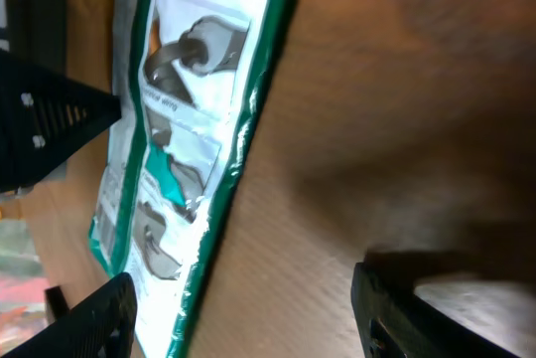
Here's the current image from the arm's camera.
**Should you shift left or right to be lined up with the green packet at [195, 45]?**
Left

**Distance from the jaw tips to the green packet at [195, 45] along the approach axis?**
61 mm

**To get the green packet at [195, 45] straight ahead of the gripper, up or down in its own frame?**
Up

